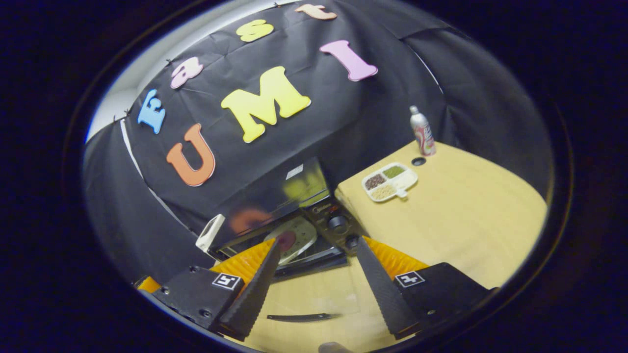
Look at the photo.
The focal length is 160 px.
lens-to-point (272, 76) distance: 55.6 centimeters
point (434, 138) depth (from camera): 66.4 centimeters
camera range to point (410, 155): 54.1 centimeters
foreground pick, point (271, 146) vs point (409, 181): point (409, 181)
